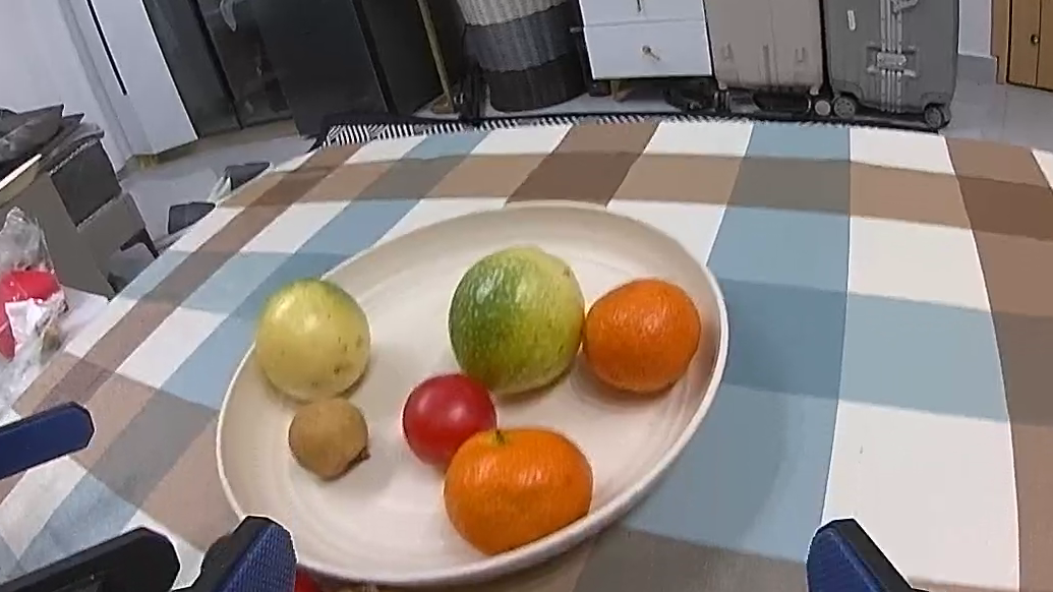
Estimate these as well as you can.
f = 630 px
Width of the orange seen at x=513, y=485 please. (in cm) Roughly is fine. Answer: 4
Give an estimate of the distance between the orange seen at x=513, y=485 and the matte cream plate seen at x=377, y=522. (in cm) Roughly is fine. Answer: 7
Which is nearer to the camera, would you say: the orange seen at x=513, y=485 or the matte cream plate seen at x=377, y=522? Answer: orange
